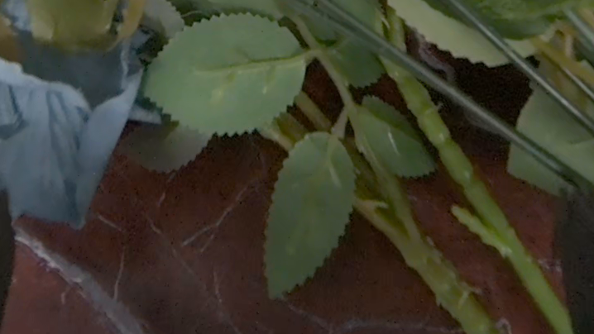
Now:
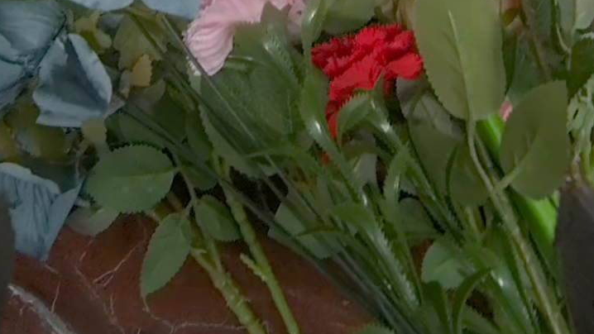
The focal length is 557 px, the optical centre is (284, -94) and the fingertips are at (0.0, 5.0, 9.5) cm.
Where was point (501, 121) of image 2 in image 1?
out of view
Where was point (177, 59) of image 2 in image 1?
out of view
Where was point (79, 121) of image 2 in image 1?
out of view
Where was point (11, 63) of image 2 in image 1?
out of view
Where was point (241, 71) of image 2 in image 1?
out of view
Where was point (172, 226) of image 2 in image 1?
[314, 159]
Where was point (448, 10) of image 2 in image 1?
out of view
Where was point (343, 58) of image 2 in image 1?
out of view
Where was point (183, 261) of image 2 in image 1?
[344, 225]
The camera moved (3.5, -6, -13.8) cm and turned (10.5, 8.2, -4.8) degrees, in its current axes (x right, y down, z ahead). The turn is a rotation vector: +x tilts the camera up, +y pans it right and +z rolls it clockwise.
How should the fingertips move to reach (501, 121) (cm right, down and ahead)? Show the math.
In image 1: out of view, so can't triangulate
Depth ≈ 25.3 cm
Right of the camera ≈ 9.9 cm
Down from the camera ≈ 9.2 cm
Offset = (right, down, depth) - fingertips = (9.9, 9.2, 25.3) - (0.0, 5.0, 9.5) = (9.9, 4.2, 15.8) cm
Between the fingers? no
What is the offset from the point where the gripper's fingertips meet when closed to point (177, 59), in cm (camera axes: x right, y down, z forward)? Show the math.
In image 1: out of view, so can't triangulate
Depth ≈ 26.2 cm
Right of the camera ≈ -5.0 cm
Down from the camera ≈ 6.7 cm
Offset = (right, down, depth) - fingertips = (-5.0, 6.7, 26.2) - (0.0, 5.0, 9.5) = (-5.0, 1.7, 16.7) cm
Between the fingers? no
